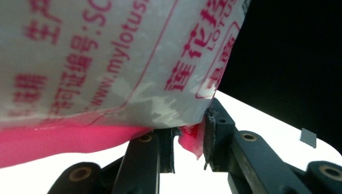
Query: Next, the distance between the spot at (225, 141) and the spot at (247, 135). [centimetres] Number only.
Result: 0.9
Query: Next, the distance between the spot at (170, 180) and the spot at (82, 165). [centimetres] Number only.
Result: 11.2
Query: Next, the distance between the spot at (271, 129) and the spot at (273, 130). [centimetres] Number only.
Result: 0.4
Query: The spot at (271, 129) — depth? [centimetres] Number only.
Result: 27.4
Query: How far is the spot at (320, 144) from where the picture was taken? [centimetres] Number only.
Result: 26.7
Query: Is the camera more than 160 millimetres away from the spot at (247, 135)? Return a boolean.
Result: false
